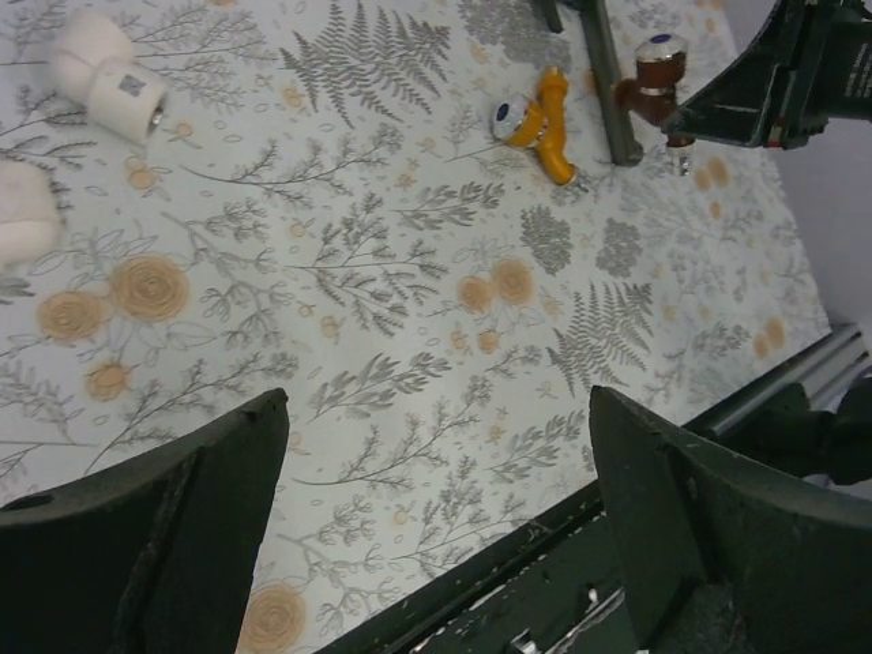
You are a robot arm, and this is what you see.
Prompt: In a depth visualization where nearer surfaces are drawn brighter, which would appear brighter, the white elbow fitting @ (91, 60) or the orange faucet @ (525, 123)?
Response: the white elbow fitting

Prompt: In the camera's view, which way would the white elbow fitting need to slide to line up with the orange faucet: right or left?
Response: right

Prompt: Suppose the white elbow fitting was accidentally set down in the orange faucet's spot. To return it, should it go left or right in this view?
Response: left

